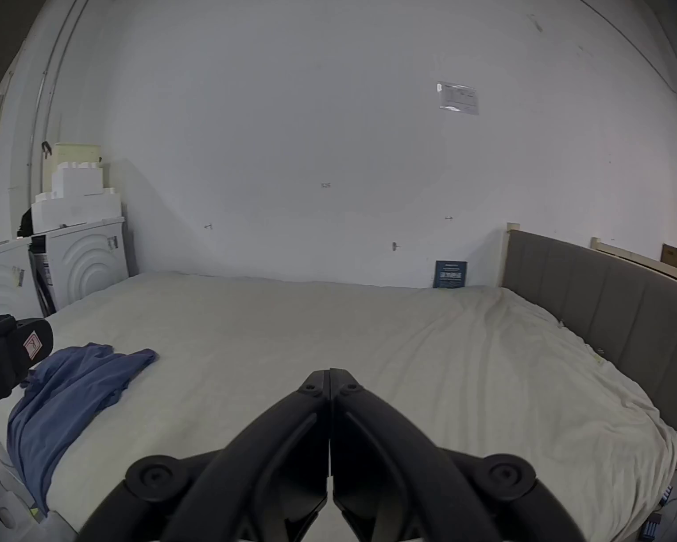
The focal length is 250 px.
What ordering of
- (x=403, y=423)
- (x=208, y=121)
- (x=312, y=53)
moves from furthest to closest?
(x=208, y=121) > (x=312, y=53) > (x=403, y=423)

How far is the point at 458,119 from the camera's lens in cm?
102.9

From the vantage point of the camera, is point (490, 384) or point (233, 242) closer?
point (490, 384)

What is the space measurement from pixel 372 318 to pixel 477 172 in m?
0.927

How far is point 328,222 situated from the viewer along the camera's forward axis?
1203 mm

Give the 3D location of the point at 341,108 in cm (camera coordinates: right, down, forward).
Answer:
(2.0, -78.6, 105.6)

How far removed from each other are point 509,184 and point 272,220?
1.262 metres

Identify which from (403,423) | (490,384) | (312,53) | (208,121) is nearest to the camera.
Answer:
(403,423)

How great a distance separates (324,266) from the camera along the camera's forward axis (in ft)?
4.117

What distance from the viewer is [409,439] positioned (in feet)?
0.201

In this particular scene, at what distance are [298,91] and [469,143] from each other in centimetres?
89.2

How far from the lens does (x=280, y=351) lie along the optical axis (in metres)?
0.608

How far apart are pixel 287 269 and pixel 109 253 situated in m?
1.076

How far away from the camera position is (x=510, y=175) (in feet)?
3.525

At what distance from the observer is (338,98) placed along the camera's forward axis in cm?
104.2

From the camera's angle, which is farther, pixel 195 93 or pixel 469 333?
pixel 195 93

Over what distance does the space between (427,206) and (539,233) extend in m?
0.723

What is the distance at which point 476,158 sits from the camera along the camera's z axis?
107.5 cm

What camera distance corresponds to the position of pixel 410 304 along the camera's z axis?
36.64 inches

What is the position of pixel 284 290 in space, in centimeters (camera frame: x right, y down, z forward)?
(-23.0, 8.2, 106.2)

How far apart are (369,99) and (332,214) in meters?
0.607

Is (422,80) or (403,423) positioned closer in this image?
(403,423)

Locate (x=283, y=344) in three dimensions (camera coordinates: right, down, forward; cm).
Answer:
(-14.6, 19.6, 64.4)
